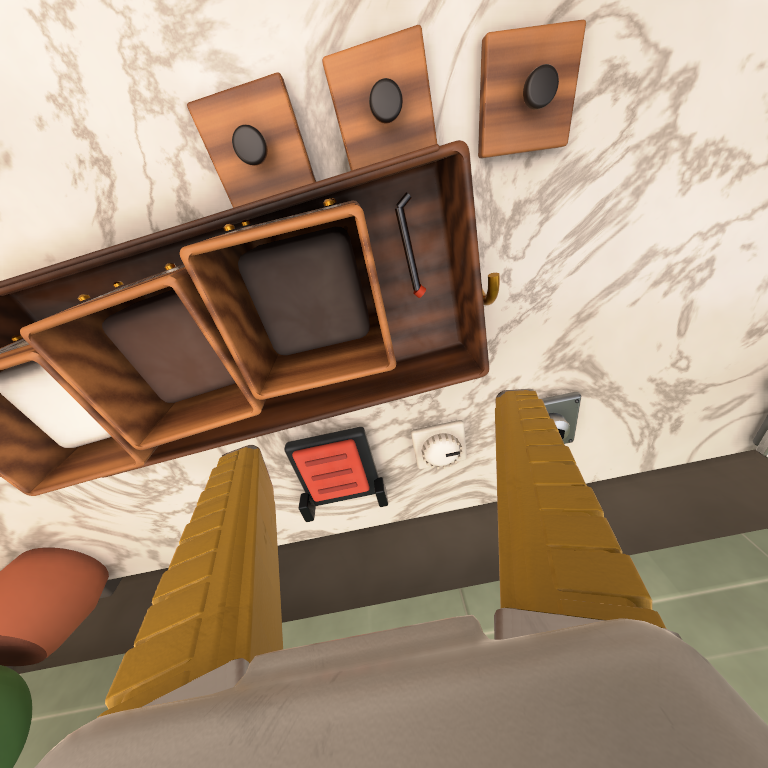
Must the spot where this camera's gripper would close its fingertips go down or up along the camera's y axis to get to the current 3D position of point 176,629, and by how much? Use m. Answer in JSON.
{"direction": "down", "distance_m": 0.019}

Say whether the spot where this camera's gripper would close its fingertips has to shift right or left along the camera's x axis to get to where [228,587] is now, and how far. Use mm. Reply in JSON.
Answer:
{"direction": "left", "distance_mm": 35}

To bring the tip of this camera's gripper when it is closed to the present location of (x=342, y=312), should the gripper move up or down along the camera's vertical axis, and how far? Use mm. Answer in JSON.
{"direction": "up", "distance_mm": 111}

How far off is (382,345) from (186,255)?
210mm

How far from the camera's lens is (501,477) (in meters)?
0.093

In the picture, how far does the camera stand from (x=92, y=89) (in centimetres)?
34.2

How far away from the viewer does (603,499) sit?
207.1 cm

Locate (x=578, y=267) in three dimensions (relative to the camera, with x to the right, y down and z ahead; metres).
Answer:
(0.304, -0.182, 0.490)

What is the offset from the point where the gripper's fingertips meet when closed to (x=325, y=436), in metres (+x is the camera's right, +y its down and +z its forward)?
(-0.111, 0.071, 0.438)

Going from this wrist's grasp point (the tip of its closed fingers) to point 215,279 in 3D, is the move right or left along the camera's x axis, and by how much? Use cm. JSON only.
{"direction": "left", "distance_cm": 16.0}

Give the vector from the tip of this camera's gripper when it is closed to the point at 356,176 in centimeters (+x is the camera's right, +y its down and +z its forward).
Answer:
(-2.6, -23.5, 14.4)

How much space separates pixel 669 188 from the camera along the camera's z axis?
443 millimetres

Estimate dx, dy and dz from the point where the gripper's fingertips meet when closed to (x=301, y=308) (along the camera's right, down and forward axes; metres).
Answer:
(-0.089, -0.114, 0.180)

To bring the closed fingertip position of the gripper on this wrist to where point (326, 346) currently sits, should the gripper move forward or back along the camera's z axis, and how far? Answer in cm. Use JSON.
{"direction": "forward", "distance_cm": 24.7}

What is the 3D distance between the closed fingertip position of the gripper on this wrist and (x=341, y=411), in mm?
300

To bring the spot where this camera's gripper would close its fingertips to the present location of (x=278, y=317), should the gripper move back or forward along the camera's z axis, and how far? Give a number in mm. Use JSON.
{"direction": "forward", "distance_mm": 183}

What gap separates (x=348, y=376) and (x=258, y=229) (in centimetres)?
15.7

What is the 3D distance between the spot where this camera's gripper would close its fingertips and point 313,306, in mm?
227

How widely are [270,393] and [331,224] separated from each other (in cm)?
23.8

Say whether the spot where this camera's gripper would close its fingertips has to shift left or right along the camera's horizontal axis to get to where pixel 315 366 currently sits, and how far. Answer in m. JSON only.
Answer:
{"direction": "left", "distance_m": 0.079}
